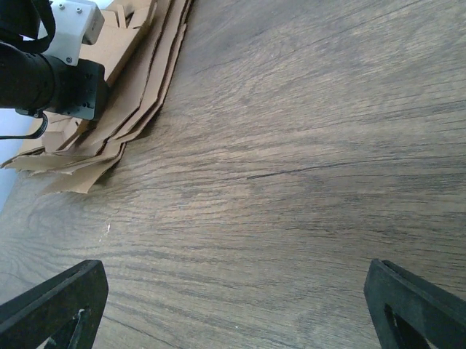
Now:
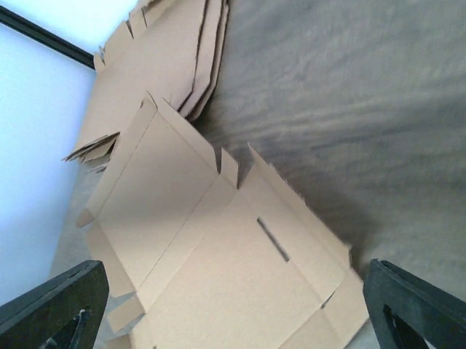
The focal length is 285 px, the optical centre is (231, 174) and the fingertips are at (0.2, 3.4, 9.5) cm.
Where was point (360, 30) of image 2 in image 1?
[305, 56]
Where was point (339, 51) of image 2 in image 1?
[284, 77]
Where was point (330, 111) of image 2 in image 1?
[270, 139]
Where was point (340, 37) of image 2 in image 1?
[286, 62]
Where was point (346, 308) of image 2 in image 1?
out of view
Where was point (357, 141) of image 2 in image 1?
[293, 173]
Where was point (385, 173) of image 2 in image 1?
[319, 211]
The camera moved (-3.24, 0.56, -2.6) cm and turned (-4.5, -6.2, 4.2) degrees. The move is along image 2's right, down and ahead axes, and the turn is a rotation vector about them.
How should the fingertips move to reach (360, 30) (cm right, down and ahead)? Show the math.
Match in image 1: (305, 56)
Lens distortion: small
With the camera's turn undone = (305, 56) rotated by (4.5, 6.2, -4.2) degrees = (332, 17)
Shift in x = 332 - 360 = -28 px
Pixels from centre = 332 - 231 = 101 px
Depth = (focal length × move right - pixels from centre × move ahead) / shift = (285 × (-3.24) - 101 × (-2.6)) / (-28) = (-923.4 - (-262.6)) / (-28) = -660.8 / (-28) = 23.6 cm
Right of the camera ≈ 10.8 cm
Down from the camera ≈ -12.1 cm
From the fingertips = (right, down, depth) - fingertips = (10.8, -12.1, 23.6) - (0.2, 3.4, 9.5) = (10.6, -15.5, 14.1) cm
If I closed now, would that point be between the fingertips? no
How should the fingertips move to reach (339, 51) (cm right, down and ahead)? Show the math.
Match in image 1: (284, 77)
Lens distortion: small
With the camera's turn undone = (284, 77) rotated by (4.5, 6.2, -4.2) degrees = (310, 43)
Shift in x = 310 - 339 = -29 px
Pixels from centre = 310 - 231 = 79 px
Depth = (focal length × move right - pixels from centre × move ahead) / shift = (285 × (-3.24) - 79 × (-2.6)) / (-29) = (-923.4 - (-205.4)) / (-29) = -718 / (-29) = 24.8 cm
Right of the camera = (x - centre x) × depth / focal length = (339 - 231) × 24.8 / 285 = 9.4 cm
Down from the camera = (y - centre y) × depth / focal length = (51 - 174) × 24.8 / 285 = -10.7 cm
From the fingertips = (right, down, depth) - fingertips = (9.4, -10.7, 24.8) - (0.2, 3.4, 9.5) = (9.2, -14.1, 15.3) cm
If I closed now, would that point be between the fingertips? no
